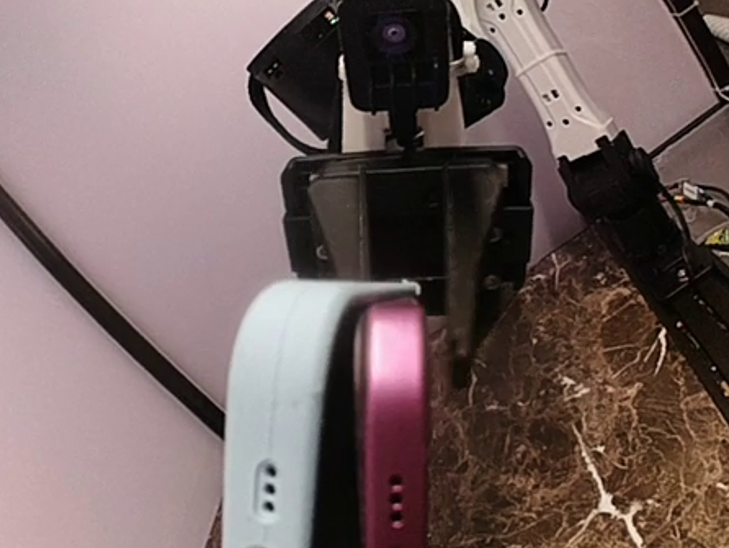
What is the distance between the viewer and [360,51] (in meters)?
0.180

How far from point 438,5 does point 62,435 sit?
0.799 meters

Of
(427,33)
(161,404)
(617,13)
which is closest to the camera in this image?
(427,33)

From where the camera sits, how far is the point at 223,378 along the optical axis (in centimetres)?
98.4

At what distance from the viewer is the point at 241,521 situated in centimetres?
6.0

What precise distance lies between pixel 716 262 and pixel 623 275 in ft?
0.388

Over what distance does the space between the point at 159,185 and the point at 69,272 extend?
0.248 m

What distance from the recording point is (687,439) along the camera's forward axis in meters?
0.367

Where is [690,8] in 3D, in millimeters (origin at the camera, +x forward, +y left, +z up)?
(615, -438, 365)

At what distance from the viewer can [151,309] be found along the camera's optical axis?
36.85 inches

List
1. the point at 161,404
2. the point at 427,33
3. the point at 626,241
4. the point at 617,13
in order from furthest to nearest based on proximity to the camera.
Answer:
the point at 161,404 → the point at 617,13 → the point at 626,241 → the point at 427,33

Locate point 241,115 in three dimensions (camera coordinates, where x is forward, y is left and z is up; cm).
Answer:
(77.0, 17.7, 22.7)

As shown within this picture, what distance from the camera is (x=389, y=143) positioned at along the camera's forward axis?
0.866 ft

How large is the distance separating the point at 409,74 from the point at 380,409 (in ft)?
0.508

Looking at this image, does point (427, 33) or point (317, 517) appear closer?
point (317, 517)

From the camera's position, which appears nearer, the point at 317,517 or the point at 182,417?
the point at 317,517

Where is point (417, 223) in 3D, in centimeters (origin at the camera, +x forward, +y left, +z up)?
(21.6, -2.0, 2.0)

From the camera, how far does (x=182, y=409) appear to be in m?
0.967

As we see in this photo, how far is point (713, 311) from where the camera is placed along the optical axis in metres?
0.444

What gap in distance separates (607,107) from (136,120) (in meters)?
0.692

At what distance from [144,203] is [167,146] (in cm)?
10.6

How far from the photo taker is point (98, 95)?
0.772 meters
